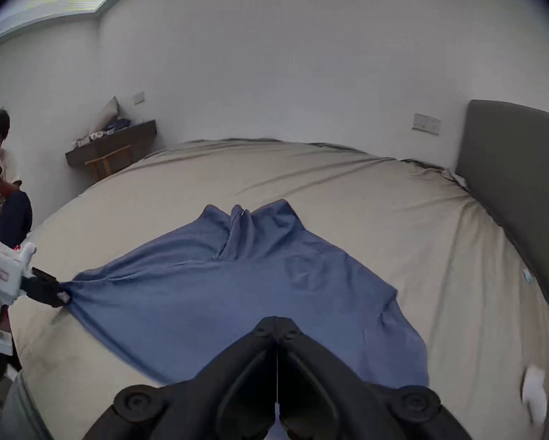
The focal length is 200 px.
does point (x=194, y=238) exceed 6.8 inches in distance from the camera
Yes
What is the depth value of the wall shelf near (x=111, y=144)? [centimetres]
Roughly 110.7 centimetres
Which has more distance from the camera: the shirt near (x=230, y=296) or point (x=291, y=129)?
Point (x=291, y=129)
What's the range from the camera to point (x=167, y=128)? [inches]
Roughly 56.9 inches
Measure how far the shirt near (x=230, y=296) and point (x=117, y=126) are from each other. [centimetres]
Roughly 192.9 centimetres
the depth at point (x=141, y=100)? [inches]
Roughly 53.5 inches
